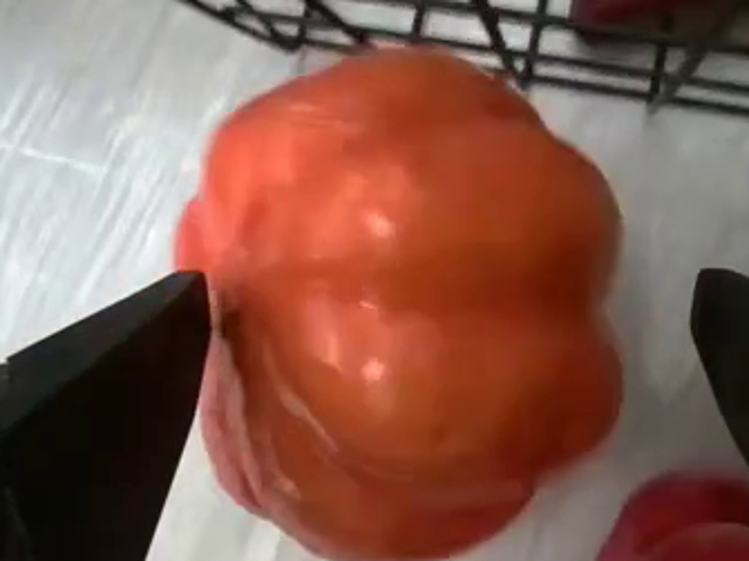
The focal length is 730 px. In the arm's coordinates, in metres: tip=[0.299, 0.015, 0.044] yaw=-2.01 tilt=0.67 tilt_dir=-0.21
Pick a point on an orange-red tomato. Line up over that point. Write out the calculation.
Orange-red tomato: pixel (412, 298)
Going straight down, the gripper lands at: (451, 307)
Error right in the image ≈ -0.002 m
Error up in the image ≈ -0.002 m
Image right, in the arm's axes = (cos(yaw), sin(yaw)) = (cos(-2.01), sin(-2.01)) = (-0.425, -0.905)
Image up, in the arm's axes = (-sin(yaw), cos(yaw)) = (0.905, -0.425)
Move = error right · image right + error up · image up = -0.002 · (-0.425, -0.905) + (-0.002) · (0.905, -0.425) = (-0.001, 0.003) m
Goal = tip + move = (0.299, 0.015) + (-0.001, 0.003) = (0.298, 0.018) m
Length of the move = √((-0.001)² + 0.003²) = 0.003 m
Lined up before the move (within 0.02 m)? 0.003 < 0.02, so yes
